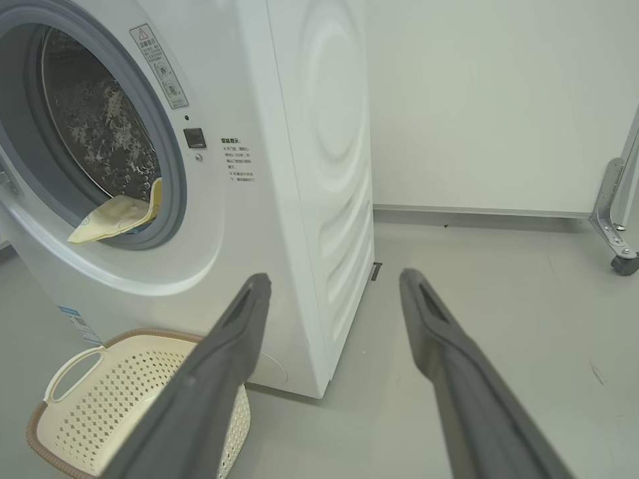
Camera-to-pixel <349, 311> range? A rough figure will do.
approx. 682 millimetres
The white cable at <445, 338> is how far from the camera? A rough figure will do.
can't see any white cable
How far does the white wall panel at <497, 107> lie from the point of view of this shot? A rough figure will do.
approx. 837 millimetres
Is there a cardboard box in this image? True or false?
false
